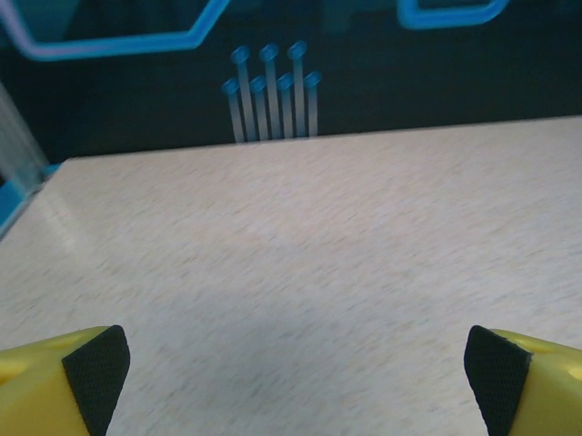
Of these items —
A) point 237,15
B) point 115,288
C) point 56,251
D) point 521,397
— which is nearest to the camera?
point 521,397

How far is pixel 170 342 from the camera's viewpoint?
0.29 meters

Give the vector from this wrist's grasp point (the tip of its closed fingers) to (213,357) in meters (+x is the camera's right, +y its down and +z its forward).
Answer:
(-0.063, 0.076, 0.185)

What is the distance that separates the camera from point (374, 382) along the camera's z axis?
10.06 inches

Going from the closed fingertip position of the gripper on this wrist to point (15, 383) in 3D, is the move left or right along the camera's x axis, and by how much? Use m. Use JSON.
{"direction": "left", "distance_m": 0.055}

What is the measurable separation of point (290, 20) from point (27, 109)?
1.244 feet

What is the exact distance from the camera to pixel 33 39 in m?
0.43

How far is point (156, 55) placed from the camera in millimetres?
450

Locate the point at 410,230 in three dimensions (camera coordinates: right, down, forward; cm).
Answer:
(12.6, 1.3, 37.1)

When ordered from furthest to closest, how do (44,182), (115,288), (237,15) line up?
(44,182) → (237,15) → (115,288)

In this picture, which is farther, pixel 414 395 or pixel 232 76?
pixel 232 76

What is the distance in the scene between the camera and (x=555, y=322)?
0.927ft

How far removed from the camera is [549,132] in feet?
1.66

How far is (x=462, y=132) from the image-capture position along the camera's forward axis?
1.699ft

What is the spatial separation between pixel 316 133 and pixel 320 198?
0.491ft

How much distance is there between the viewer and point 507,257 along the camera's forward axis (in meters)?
0.34

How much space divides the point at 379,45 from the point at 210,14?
0.22 metres

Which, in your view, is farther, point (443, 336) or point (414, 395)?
point (443, 336)

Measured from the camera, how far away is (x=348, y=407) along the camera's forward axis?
0.24 meters

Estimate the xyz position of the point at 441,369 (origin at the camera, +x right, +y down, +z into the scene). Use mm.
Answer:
(111, 112, 260)

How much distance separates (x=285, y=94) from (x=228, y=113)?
0.09 m

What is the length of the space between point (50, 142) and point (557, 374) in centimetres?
62.2

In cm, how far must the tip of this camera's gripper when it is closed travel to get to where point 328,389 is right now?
18.6

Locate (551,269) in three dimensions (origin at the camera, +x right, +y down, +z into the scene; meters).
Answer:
(0.240, 0.048, 0.322)

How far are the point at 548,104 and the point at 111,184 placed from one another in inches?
25.11

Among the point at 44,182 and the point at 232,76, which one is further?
the point at 44,182

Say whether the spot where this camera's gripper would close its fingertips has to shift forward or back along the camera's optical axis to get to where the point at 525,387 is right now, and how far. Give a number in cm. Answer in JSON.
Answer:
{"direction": "back", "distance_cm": 2.1}
